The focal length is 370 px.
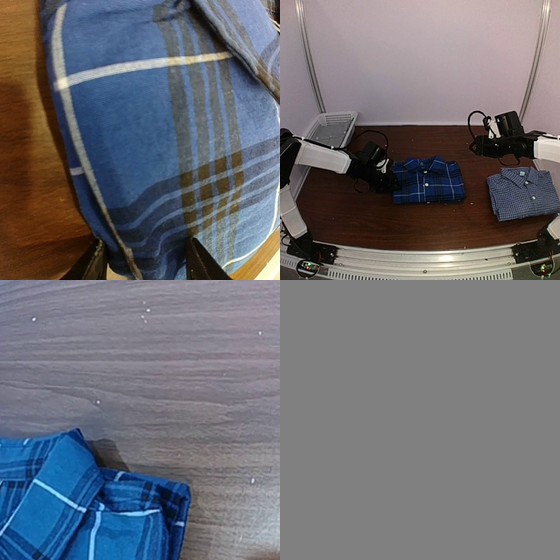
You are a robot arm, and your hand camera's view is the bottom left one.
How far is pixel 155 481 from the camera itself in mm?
264

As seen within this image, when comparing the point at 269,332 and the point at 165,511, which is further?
the point at 269,332

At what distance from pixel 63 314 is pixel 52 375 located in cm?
7.7

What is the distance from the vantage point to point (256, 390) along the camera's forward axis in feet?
0.891

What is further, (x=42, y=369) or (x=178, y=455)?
(x=42, y=369)

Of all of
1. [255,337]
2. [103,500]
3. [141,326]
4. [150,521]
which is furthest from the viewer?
[141,326]

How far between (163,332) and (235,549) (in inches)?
7.64

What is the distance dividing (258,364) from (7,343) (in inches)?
11.09

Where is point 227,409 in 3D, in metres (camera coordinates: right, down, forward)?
(0.066, -0.008, 0.275)

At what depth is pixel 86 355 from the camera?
0.351 metres

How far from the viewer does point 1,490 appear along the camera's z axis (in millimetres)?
292

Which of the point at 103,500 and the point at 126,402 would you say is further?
the point at 126,402

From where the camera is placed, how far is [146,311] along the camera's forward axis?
0.343m

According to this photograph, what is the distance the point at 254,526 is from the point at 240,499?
0.022 meters

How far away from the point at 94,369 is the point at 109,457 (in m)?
0.090

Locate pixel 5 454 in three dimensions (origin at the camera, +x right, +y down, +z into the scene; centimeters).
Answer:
(-12.0, 3.0, 31.5)

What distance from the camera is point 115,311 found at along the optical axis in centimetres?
35.9

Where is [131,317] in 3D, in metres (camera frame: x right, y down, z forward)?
(-0.008, -0.098, 0.347)

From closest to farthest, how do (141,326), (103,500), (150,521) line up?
1. (150,521)
2. (103,500)
3. (141,326)

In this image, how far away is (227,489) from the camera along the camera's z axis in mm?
252

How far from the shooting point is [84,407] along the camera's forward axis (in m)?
0.327

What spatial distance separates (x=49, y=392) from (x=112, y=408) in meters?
0.074

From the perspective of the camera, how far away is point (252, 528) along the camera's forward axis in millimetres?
235
